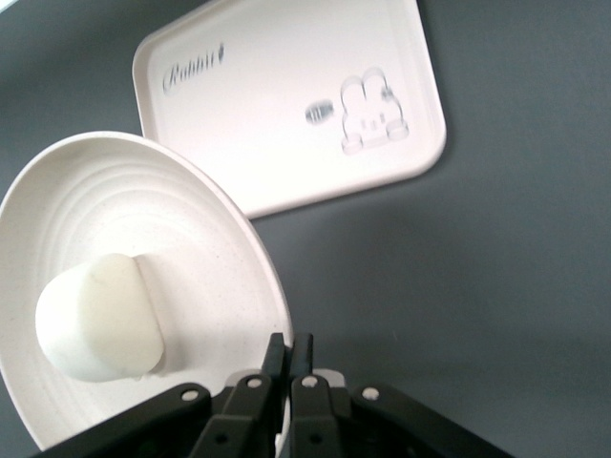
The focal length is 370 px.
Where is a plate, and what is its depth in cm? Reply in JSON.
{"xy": [200, 239], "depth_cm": 17.7}
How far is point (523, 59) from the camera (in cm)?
27.5
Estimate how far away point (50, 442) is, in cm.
20.3
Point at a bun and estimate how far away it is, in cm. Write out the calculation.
Location: (95, 320)
Endpoints: (76, 266), (114, 379)
Apparent size = √((114 − 76)² + (379 − 266)²) = 119 px
True size ≈ 5.3 cm
Distance from the camera = focal length × true size / apparent size = 370 × 5.3 / 119 = 16.5 cm
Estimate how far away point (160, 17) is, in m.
0.405
